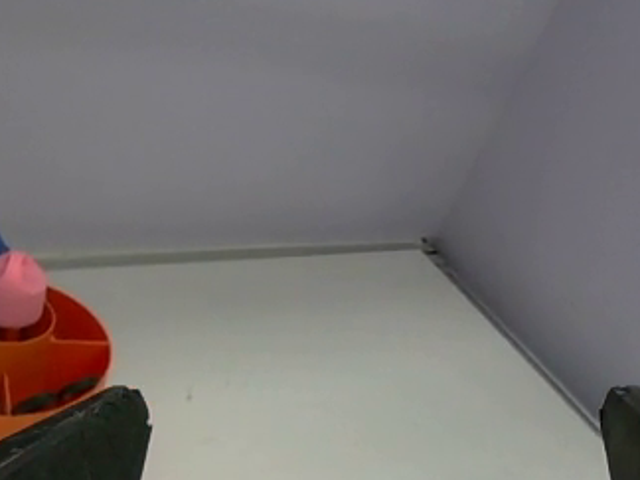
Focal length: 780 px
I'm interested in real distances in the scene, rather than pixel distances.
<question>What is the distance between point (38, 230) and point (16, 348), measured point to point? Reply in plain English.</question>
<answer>A straight line from point (38, 230) to point (16, 348) would be 291mm long.</answer>
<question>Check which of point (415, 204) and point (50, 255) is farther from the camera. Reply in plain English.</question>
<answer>As for point (415, 204) and point (50, 255), the farther away is point (415, 204).</answer>
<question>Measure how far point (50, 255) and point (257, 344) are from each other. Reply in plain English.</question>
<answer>The actual distance between point (50, 255) and point (257, 344) is close to 224mm.</answer>
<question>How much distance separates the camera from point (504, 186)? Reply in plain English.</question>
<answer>The distance between the lens and point (504, 186) is 1067mm.</answer>
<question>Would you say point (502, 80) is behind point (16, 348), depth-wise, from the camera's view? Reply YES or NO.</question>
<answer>YES.</answer>
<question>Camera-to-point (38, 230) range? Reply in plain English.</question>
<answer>In camera coordinates, point (38, 230) has a depth of 795mm.</answer>
